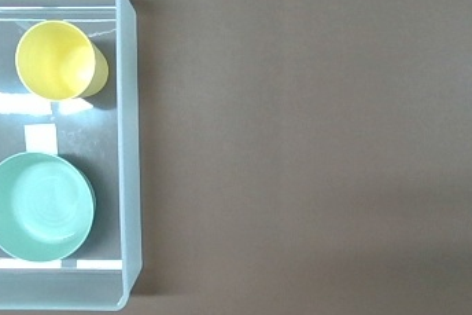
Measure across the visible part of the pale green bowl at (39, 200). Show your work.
Actual span ≈ 11.9 cm
Opposite edges: (37, 153), (37, 260)
Span in pixels = 260 - 153 = 107 px
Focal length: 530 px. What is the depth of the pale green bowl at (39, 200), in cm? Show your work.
Depth = focal length · actual span / span in pixels = 530 · 11.9 / 107 = 58.9 cm
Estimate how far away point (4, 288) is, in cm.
56.4
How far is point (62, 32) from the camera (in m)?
0.528
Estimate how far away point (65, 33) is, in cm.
53.3
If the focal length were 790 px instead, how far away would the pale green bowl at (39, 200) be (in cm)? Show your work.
Depth = focal length · actual span / span in pixels = 790 · 11.9 / 107 = 87.9 cm
